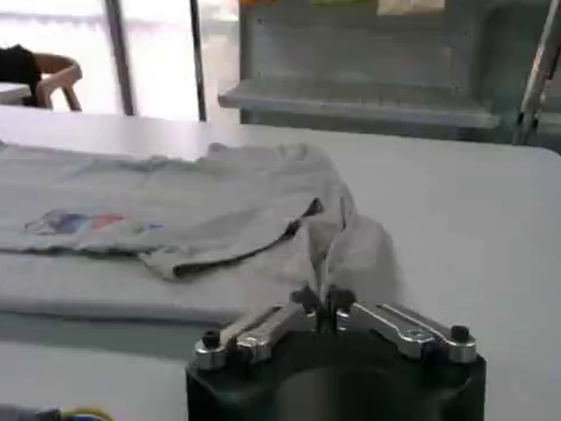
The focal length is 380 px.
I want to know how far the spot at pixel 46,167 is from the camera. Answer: Roughly 50.9 cm
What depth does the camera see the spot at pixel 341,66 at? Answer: Roughly 149.7 cm
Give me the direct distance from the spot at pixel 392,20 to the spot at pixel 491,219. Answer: Roughly 122.6 cm
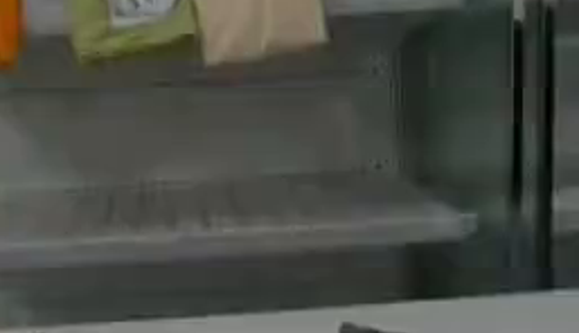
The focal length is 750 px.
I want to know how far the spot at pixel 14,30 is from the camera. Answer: Roughly 108.0 cm
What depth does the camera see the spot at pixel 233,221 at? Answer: Roughly 121.4 cm
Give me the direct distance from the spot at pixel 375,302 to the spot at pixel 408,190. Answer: Roughly 29.5 cm
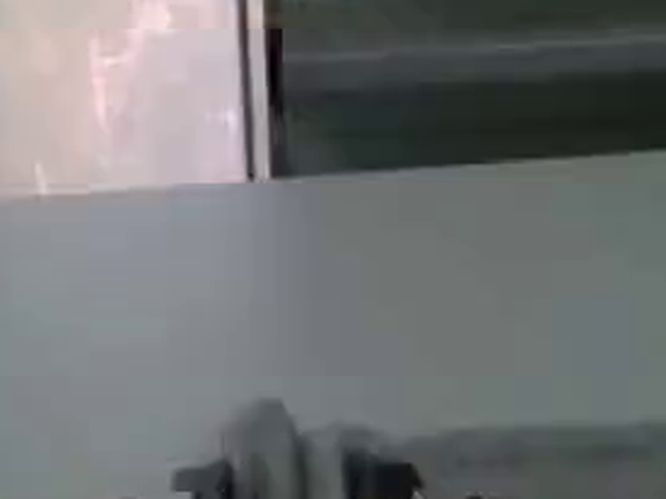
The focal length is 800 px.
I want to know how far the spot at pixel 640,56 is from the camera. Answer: Roughly 98.2 cm
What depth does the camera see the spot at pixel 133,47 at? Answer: Roughly 148.3 cm
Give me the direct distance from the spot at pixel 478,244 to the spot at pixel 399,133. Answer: Roughly 103.7 cm
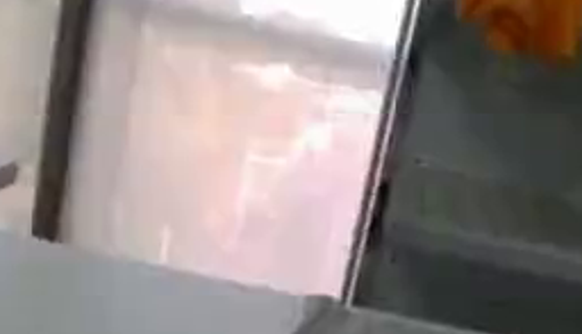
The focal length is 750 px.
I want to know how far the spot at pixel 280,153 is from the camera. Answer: Roughly 171.9 cm
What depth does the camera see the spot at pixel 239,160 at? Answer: Roughly 174.1 cm
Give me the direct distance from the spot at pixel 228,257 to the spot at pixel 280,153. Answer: Roughly 27.5 cm
